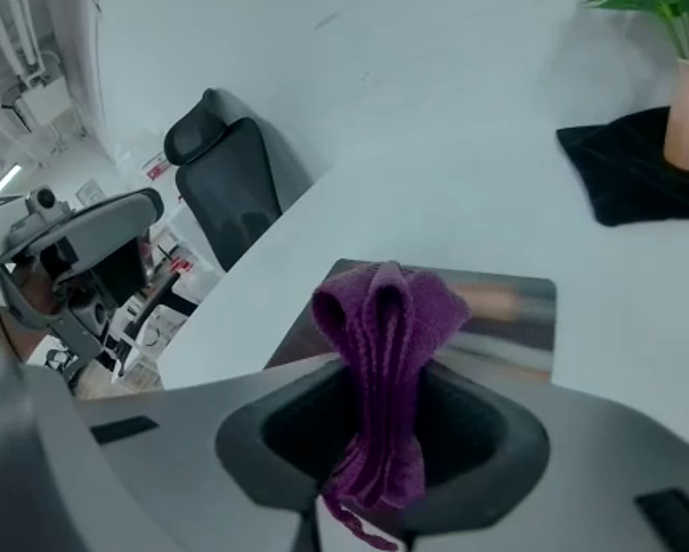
The depth of the cloth at x=383, y=350 is 8.6 cm.
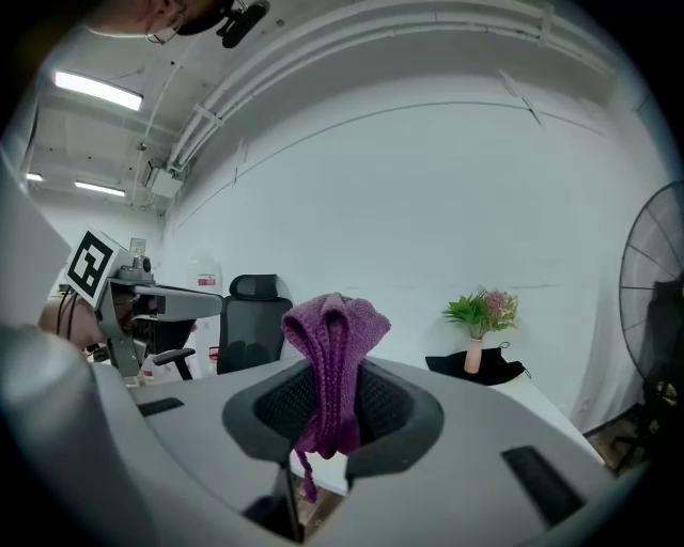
The depth of the cloth at x=332, y=364 is 9.0 cm.
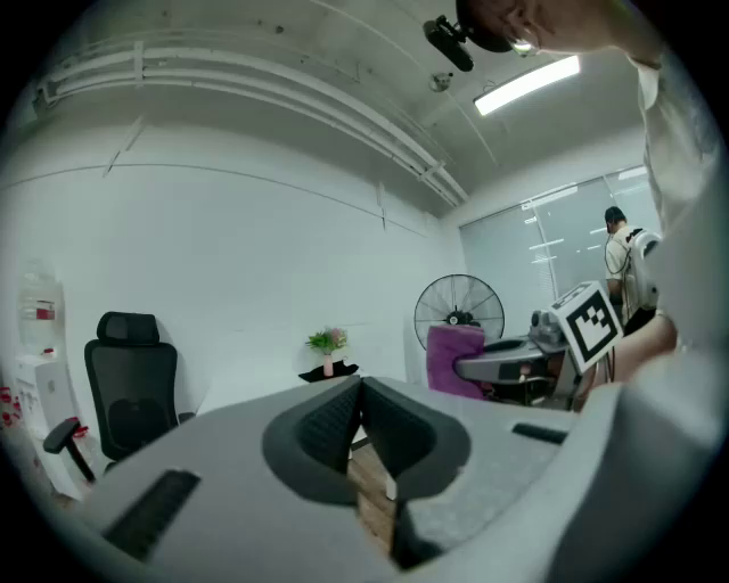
The depth of the cloth at x=452, y=358 is 17.7 cm.
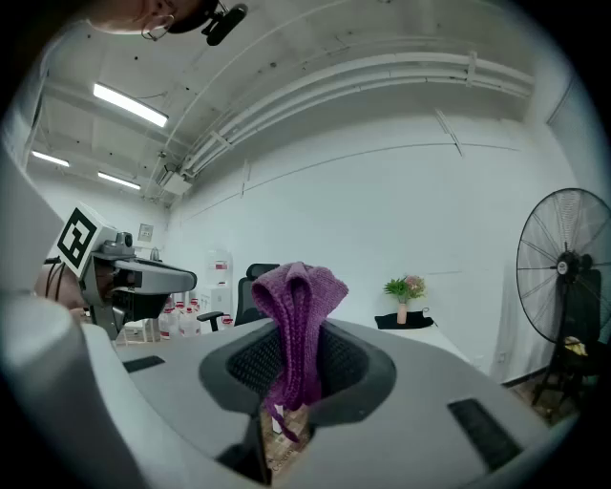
The depth of the cloth at x=298, y=325 is 9.2 cm.
